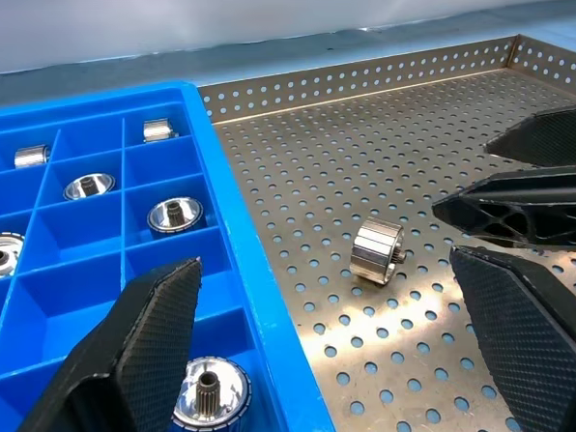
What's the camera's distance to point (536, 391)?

7.0 centimetres.

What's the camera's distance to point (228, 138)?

36.7 centimetres.

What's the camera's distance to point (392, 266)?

23.6 centimetres.

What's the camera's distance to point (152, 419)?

7.2 centimetres.

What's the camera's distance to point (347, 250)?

25.6 centimetres.

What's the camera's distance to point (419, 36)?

57.0 centimetres.

